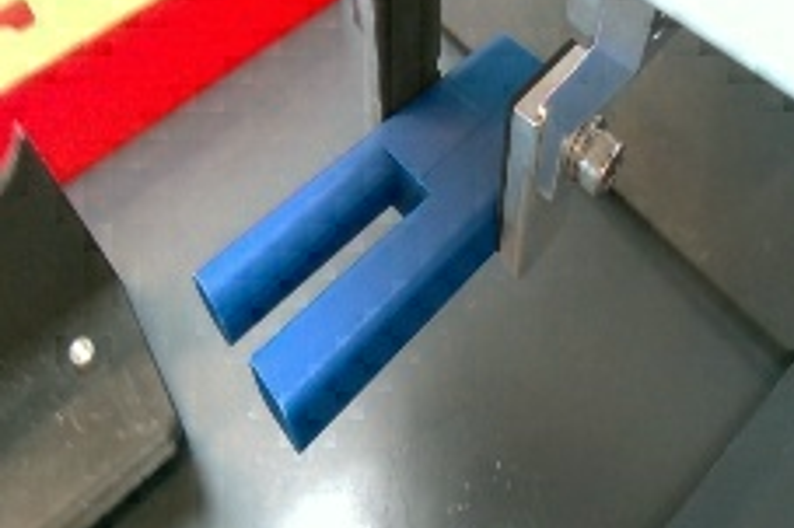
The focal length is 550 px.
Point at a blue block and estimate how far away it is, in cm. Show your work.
Location: (438, 159)
Edge pixels: (333, 168), (454, 289)
Span in the image = √((454 − 333)² + (289 − 168)²) = 171 px
Physical span ≈ 3.8 cm
Distance from the camera = focal length × physical span ÷ span in the image = 550 × 3.8 ÷ 171 = 12.2 cm
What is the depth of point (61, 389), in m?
0.231
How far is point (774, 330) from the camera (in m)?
0.221
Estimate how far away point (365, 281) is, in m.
0.119
